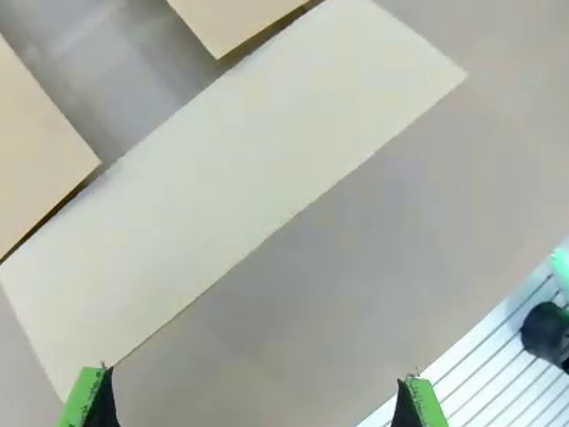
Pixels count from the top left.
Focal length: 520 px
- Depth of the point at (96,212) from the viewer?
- 34.5cm
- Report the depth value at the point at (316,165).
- 32.1cm
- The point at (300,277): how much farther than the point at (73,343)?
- 18.0cm
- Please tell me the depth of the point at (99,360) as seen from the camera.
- 29.9cm
